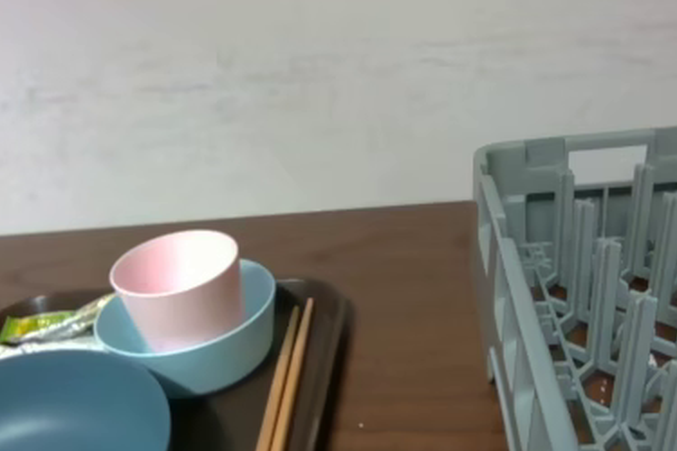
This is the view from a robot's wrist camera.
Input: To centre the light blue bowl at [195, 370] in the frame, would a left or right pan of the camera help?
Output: left
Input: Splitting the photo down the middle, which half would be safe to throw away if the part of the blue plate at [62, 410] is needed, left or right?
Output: right
